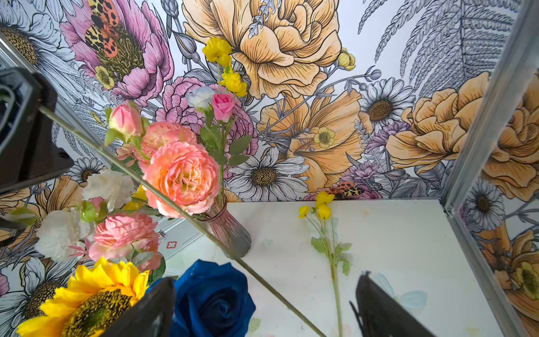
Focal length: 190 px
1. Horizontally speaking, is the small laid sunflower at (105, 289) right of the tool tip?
nope
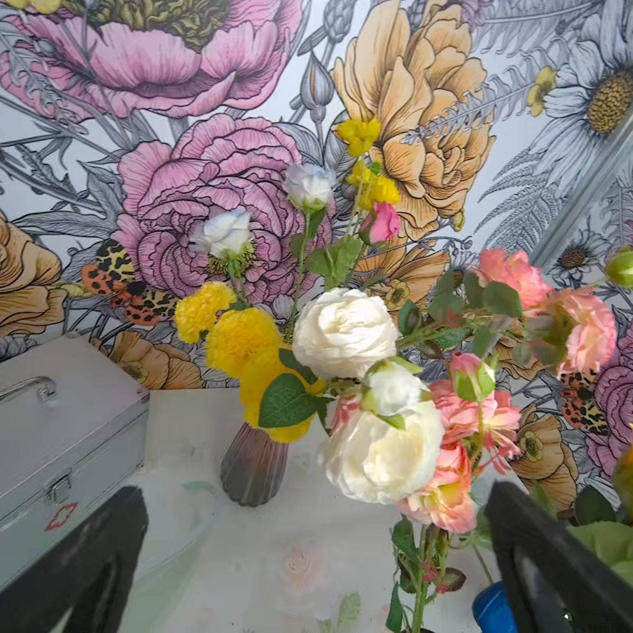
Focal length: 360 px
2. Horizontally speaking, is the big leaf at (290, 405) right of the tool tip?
nope
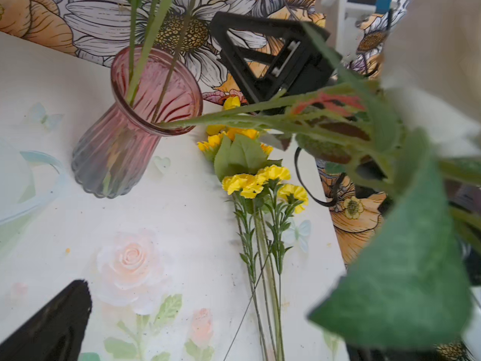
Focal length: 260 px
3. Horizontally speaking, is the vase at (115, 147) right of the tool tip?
nope
